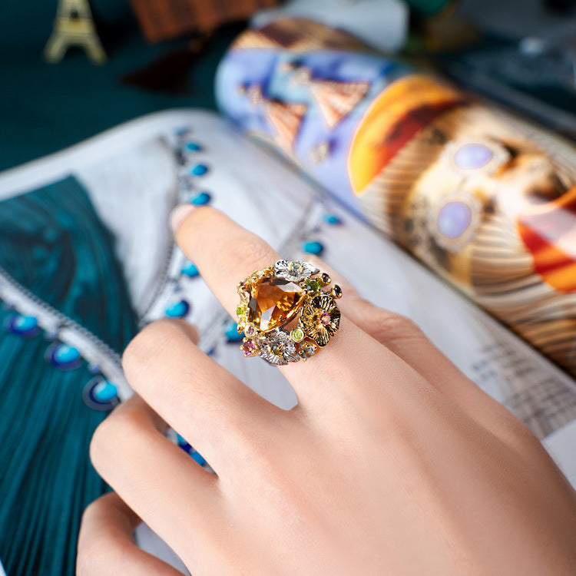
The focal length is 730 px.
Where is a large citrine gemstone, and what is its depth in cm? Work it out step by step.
Position in the image: (274, 302)
Edges: (248, 321), (299, 286)
Apparent span = sqrt((299 - 248)^2 + (321 - 286)^2) = 62 px
True span: about 1.4 cm
Distance = focal length * true span / apparent span = 730 * 1.4 / 62 = 16.5 cm
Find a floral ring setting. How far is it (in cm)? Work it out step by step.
Position in the image: (287, 312)
Edges: (241, 349), (329, 276)
Apparent span = sqrt((329 - 241)^2 + (349 - 276)^2) = 114 px
True span: about 2.6 cm
Distance = focal length * true span / apparent span = 730 * 2.6 / 114 = 16.6 cm
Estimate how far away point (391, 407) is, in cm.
16.0
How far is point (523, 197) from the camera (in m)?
0.239
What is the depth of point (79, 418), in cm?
22.4
